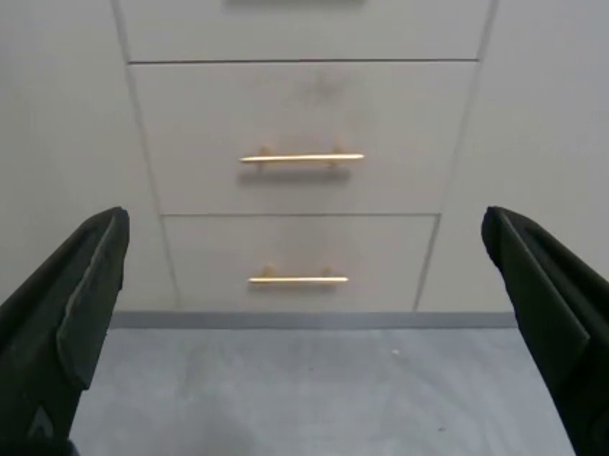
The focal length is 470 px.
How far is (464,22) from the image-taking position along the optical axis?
53.6 cm

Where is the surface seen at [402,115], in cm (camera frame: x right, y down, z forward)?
(12.3, -14.4, 61.4)

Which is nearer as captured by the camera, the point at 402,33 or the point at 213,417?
the point at 402,33

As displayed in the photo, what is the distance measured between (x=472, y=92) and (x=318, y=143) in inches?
7.88

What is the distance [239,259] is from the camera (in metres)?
0.778

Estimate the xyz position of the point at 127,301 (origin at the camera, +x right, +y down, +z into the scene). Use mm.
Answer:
(-328, 135, 847)

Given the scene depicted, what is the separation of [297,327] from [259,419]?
19.3 cm

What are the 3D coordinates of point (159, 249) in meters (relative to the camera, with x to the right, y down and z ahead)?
(-0.239, 0.035, 0.755)

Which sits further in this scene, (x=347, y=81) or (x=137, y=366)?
(x=137, y=366)

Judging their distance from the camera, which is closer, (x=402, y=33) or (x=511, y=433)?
(x=402, y=33)

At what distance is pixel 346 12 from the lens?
1.710ft

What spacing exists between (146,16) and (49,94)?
0.166 meters

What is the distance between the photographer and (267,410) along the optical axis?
773mm

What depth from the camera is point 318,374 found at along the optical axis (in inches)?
32.59

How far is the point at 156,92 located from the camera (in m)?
0.571

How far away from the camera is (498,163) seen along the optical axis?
0.671m

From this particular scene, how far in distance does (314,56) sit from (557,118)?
328mm

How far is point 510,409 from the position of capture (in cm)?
79.8

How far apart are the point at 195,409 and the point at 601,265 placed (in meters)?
0.719

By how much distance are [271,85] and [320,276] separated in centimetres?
35.9

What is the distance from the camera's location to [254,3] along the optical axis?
0.508 metres
